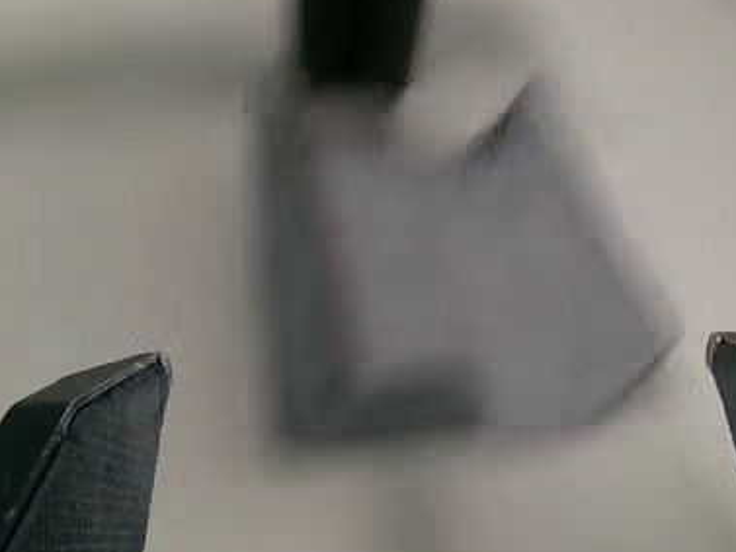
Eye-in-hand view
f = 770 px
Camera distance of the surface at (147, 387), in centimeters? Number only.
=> 9.3
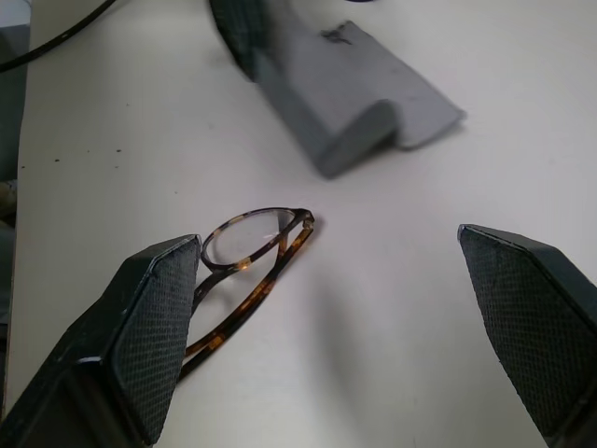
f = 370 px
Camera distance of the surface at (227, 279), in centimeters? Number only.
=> 18.8
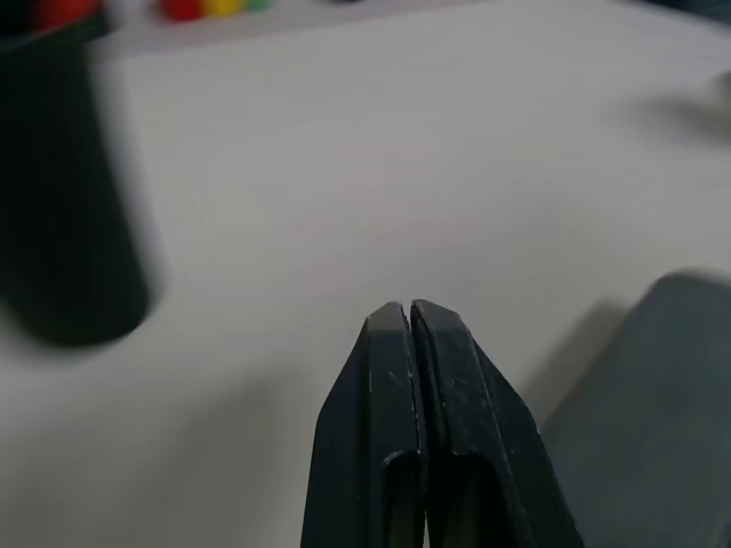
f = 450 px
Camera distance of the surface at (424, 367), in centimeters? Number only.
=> 7.2
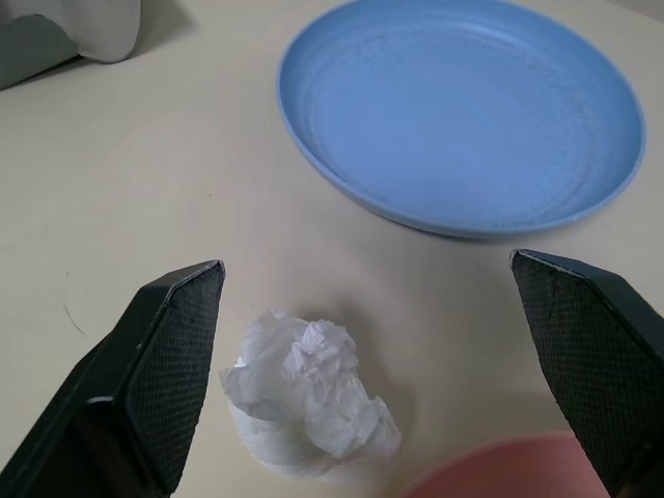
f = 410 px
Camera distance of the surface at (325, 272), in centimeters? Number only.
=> 18.6
